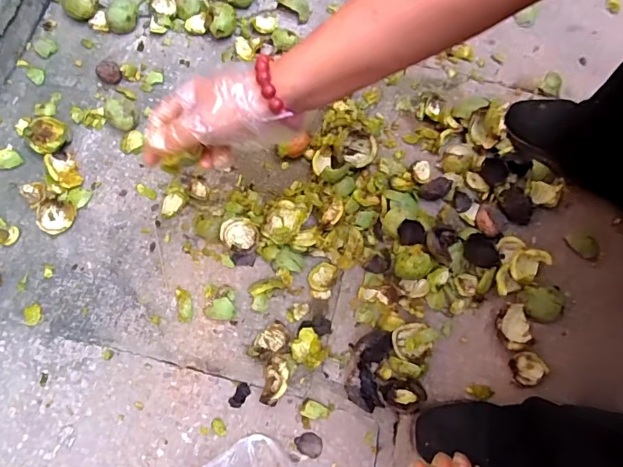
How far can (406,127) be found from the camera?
65.4 cm

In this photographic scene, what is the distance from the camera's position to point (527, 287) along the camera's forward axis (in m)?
0.575

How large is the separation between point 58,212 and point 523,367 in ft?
2.008

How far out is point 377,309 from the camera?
559mm

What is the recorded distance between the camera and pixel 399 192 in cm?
60.4

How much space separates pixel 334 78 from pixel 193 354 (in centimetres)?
35.9

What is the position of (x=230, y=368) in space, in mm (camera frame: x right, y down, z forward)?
(-97, 162, 522)

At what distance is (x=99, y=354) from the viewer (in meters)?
0.505

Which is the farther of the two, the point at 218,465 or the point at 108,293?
the point at 108,293

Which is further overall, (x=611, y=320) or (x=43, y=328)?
(x=611, y=320)

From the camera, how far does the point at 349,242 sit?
56.7 centimetres

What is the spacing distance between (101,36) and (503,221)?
0.631m

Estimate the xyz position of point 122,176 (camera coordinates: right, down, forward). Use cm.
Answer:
(-26.0, -7.8, 58.7)

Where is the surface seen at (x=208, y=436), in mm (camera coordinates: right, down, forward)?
(-118, 231, 494)

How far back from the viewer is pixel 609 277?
0.615 metres

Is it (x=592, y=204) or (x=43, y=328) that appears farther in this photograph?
(x=592, y=204)

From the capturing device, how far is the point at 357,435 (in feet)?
1.682

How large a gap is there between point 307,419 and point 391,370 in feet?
0.381

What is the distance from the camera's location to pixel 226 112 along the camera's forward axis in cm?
35.0

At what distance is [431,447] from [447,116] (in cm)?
43.5

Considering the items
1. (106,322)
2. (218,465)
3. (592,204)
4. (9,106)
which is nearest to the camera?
(218,465)

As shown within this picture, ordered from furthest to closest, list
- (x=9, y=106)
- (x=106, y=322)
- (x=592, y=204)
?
(x=592, y=204) → (x=9, y=106) → (x=106, y=322)

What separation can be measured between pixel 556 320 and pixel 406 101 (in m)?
0.359
